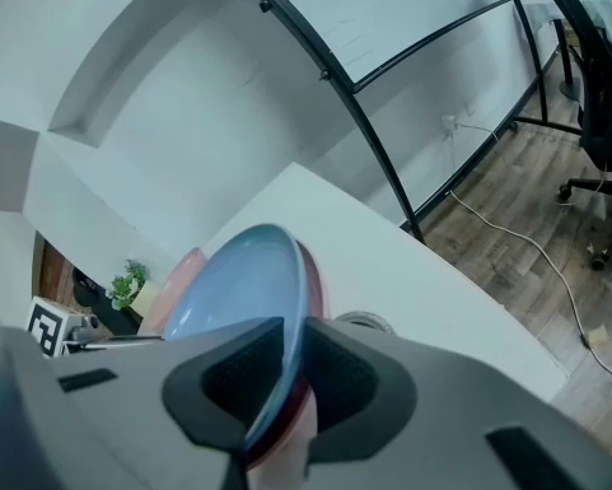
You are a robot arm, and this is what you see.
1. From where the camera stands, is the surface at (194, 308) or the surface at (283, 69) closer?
the surface at (194, 308)
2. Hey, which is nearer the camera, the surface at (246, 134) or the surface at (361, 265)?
the surface at (361, 265)
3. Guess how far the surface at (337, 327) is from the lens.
4 inches
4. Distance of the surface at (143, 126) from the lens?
19 inches
